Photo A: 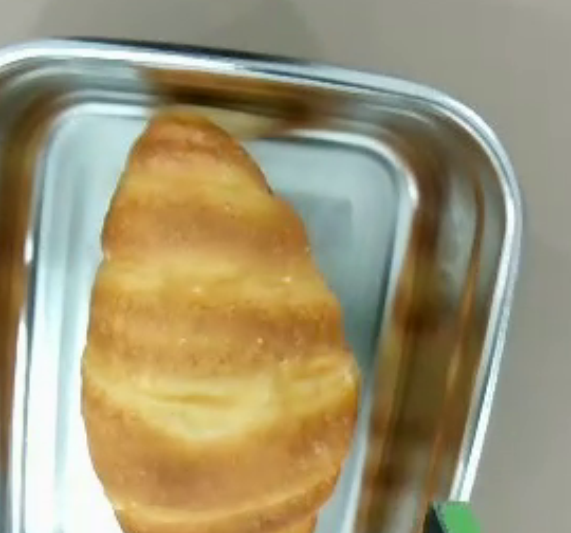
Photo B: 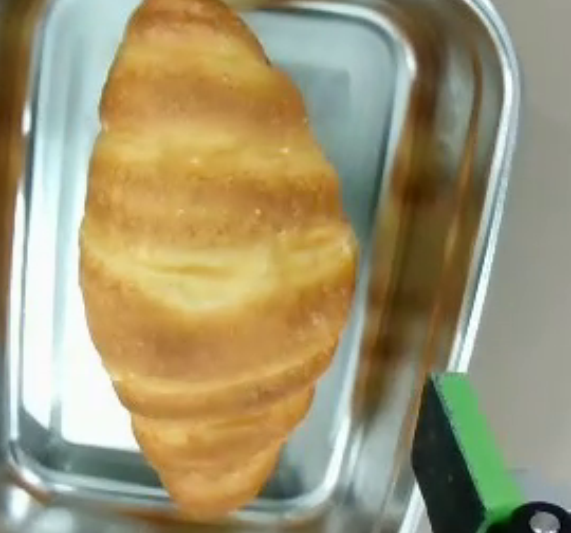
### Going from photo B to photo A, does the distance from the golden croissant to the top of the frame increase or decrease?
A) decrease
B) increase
B) increase

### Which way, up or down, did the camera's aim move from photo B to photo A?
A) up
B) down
A) up

